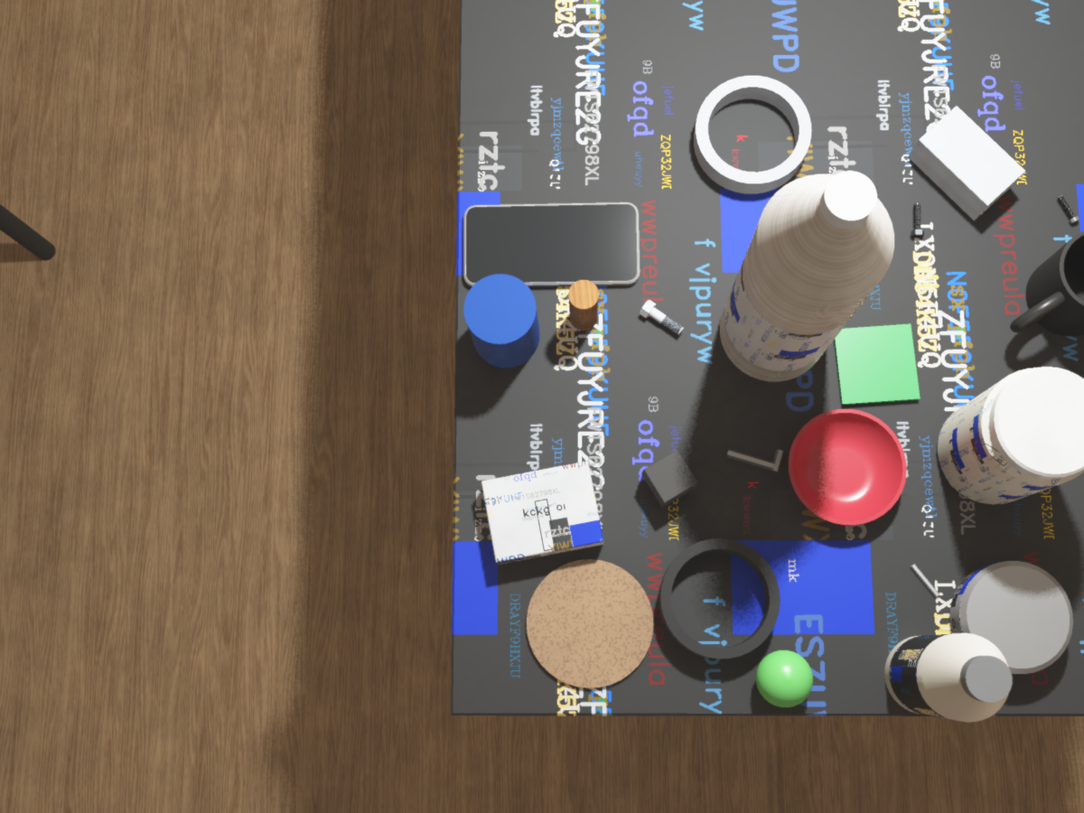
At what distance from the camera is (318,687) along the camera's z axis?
1.720 meters

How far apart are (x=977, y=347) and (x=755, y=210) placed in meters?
0.214

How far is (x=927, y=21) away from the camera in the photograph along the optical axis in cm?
109.2

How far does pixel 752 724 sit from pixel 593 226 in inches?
34.96

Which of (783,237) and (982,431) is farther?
(982,431)

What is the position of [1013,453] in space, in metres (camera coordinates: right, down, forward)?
(0.327, 0.033, 0.876)

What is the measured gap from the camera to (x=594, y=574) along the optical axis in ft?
3.302

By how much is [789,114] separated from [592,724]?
0.933m

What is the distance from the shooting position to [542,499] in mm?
996

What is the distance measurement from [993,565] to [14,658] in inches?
52.74

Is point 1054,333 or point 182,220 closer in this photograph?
point 1054,333

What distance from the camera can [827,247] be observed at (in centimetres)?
77.0

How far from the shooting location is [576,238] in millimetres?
1056

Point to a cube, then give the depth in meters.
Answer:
(669,478), 0.992 meters

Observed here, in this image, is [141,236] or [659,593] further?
[141,236]

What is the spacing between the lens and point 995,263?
1048mm

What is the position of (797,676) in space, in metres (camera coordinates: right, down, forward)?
(0.191, 0.202, 0.949)

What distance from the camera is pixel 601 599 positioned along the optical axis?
1.002 metres
